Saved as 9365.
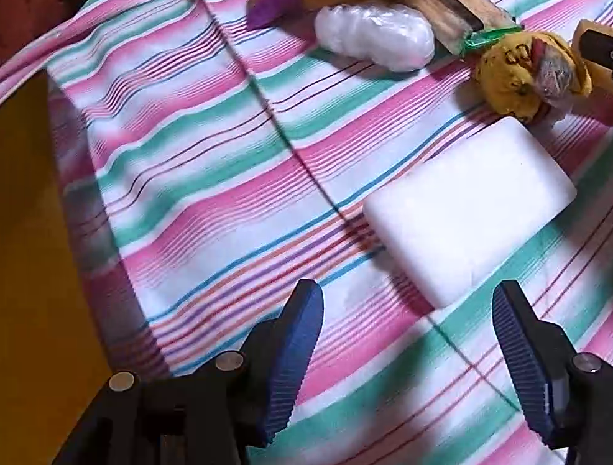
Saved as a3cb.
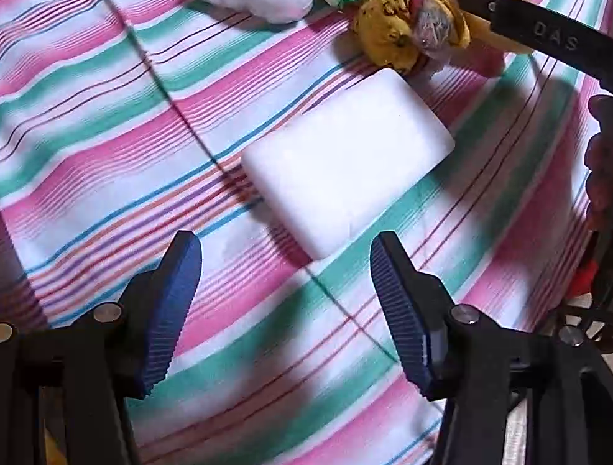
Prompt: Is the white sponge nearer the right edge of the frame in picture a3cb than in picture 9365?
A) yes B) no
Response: B) no

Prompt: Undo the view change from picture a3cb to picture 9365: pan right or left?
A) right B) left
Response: A) right

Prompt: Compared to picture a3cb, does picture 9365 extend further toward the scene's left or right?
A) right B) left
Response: B) left

